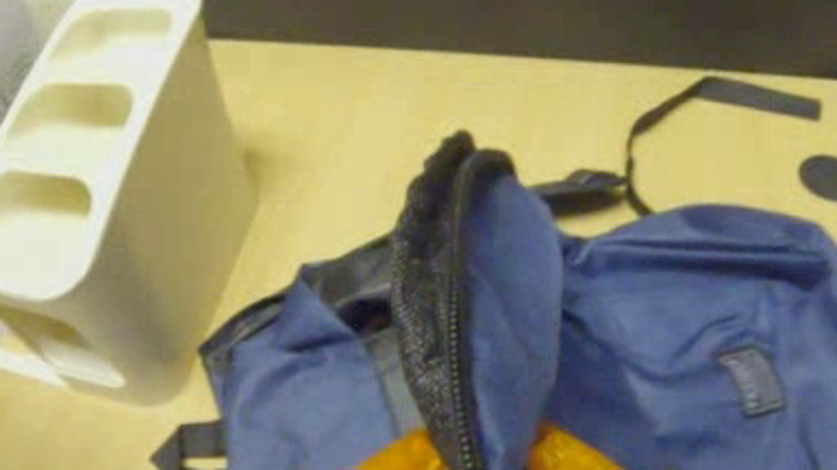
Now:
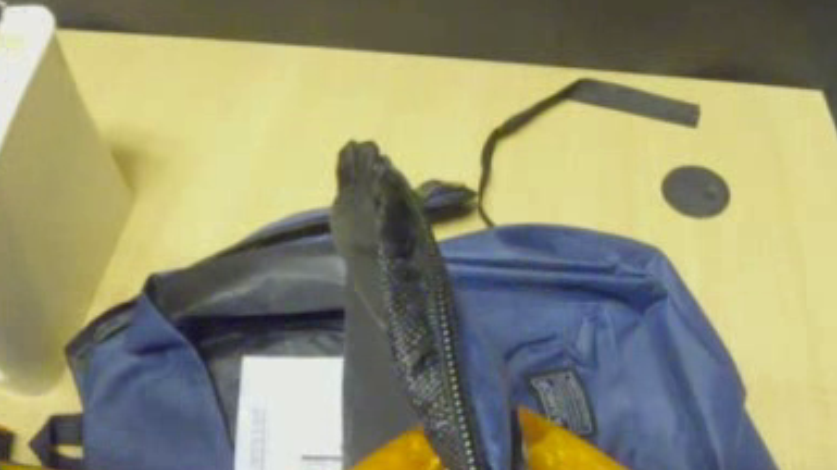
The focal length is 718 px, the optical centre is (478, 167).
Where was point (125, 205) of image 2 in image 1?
[250, 206]
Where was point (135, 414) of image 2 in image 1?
[288, 417]
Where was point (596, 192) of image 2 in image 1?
[738, 180]
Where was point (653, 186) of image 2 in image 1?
[790, 173]
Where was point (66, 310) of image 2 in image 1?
[189, 312]
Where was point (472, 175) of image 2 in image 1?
[618, 164]
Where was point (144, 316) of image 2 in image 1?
[299, 308]
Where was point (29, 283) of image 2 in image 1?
[151, 284]
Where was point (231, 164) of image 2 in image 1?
[358, 163]
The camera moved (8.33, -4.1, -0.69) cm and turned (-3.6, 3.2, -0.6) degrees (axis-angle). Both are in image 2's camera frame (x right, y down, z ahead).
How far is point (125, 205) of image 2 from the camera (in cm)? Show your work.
Same point in image 1: (250, 206)
Lens distortion: too large to triangulate
Estimated depth ≈ 53.4 cm
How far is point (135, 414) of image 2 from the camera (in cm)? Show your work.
Same point in image 1: (288, 417)
Lens distortion: too large to triangulate
Estimated depth ≈ 36.7 cm
